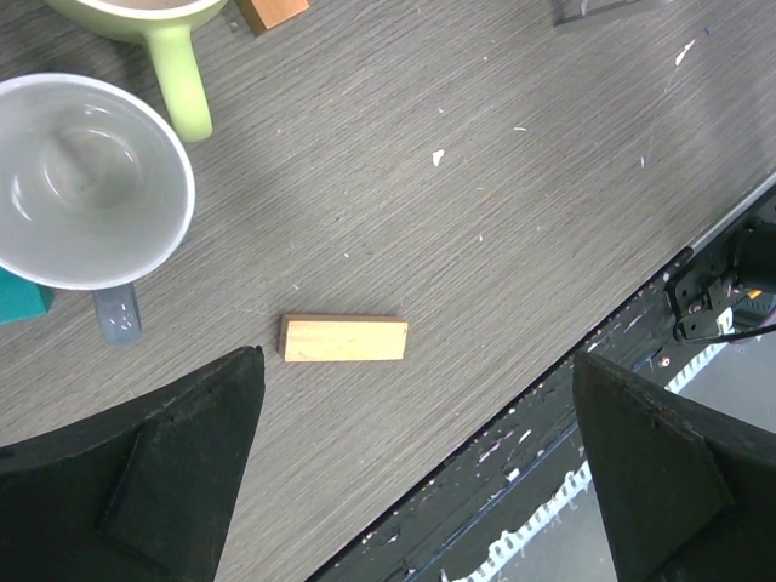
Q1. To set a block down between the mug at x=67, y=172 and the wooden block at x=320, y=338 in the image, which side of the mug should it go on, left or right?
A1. Right.

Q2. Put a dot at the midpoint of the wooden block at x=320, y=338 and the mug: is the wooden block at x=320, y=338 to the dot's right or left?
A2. Right.

